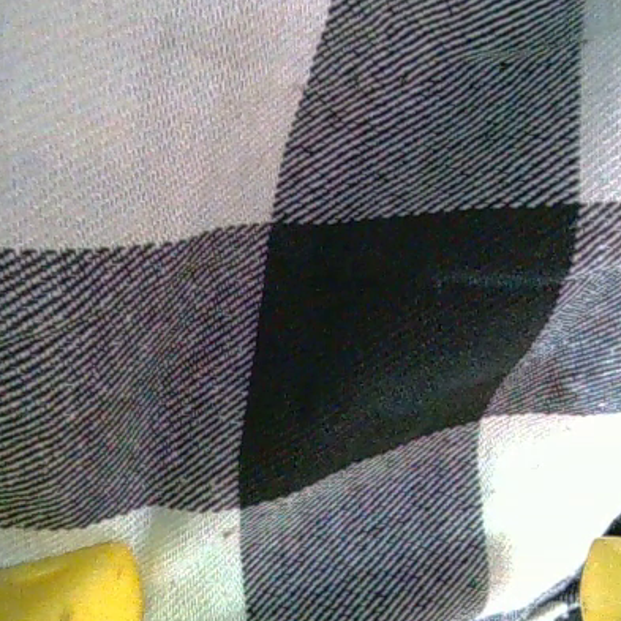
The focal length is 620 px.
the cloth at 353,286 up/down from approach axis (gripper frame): up by 1.6 in
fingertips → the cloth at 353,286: 1.7 in
